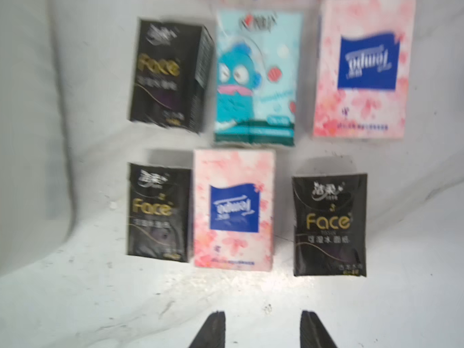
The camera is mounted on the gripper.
(1) If the pink pack at (x=367, y=24) slid into the teal pack at (x=259, y=36), which way would the teal pack at (x=259, y=36) get knocked from the camera's view, right or left?
Solution: left
(2) If the arm must approach the teal pack at (x=259, y=36) from the side without crossing over the pink pack at (x=367, y=24) in the image, should it come from the left or right?
Solution: left
(3) In image coordinates where y increases downward, which object has the smaller y value: the teal pack at (x=259, y=36) or the black pack at (x=328, y=197)?
Solution: the teal pack
